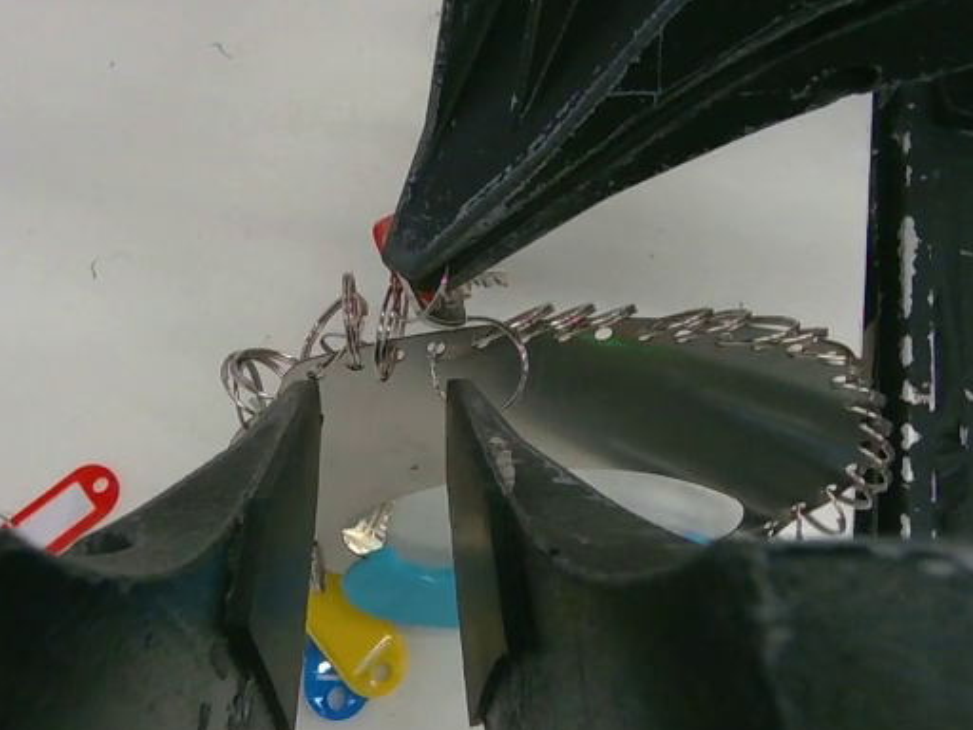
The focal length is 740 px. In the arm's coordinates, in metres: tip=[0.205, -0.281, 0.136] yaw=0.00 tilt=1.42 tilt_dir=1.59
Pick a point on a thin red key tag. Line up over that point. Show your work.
Thin red key tag: pixel (65, 514)
Spot straight below the gripper: (397, 445)
Gap right in the image ≈ -0.131 m
Gap up in the image ≈ 0.010 m, ignoring height (the point only appears below the landing spot because of the viewpoint)
Image right, in the arm's axes = (cos(yaw), sin(yaw)) = (cos(0.00), sin(0.00)) = (1.000, 0.000)
Image up, in the arm's axes = (-sin(yaw), cos(yaw)) = (0.000, 1.000)
Move = gap right × image right + gap up × image up = -0.131 × (1.000, 0.000) + 0.010 × (0.000, 1.000) = (-0.131, 0.010) m
New position = tip + move = (0.205, -0.281) + (-0.131, 0.010) = (0.074, -0.271) m
Distance to move = √((-0.131)² + 0.010²) = 0.131 m
Lined up before the move (within 0.02 m)? 0.131 ≥ 0.02, so no
